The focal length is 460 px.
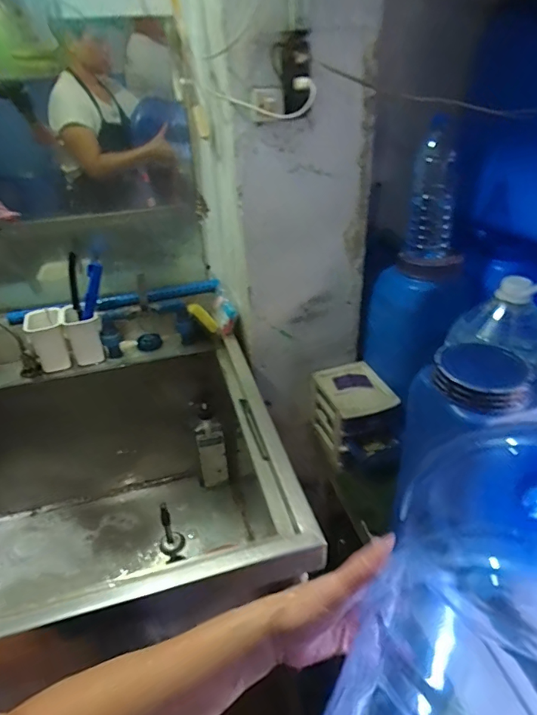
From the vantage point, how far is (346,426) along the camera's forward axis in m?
0.959

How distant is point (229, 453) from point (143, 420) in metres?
0.231

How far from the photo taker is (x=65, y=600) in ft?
1.816

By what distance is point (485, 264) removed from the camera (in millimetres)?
947

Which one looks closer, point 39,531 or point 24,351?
point 24,351

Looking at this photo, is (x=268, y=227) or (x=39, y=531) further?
(x=39, y=531)

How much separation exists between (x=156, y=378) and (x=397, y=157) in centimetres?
74.1

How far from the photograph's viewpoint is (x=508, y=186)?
0.877m

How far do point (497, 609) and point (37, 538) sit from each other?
97.7cm

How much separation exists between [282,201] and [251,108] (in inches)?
6.54

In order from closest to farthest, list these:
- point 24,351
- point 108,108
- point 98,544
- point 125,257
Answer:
point 24,351 → point 98,544 → point 125,257 → point 108,108

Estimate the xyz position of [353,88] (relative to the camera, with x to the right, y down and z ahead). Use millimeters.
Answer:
(136, -432, 739)

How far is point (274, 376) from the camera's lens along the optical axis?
41.89 inches

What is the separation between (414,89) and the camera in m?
0.937

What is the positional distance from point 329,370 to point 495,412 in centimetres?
53.1

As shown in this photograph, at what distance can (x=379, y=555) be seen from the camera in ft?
1.060

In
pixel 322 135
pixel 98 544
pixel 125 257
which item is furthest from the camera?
pixel 125 257

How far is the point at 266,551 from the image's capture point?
0.593m

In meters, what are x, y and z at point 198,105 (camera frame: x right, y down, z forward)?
(-0.126, -0.458, 0.836)

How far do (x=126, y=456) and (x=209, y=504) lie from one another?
0.248 m

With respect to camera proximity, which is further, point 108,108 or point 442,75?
point 108,108

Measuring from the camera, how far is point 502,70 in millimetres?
938

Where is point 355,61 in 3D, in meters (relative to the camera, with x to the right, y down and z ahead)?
(0.137, -0.465, 0.723)
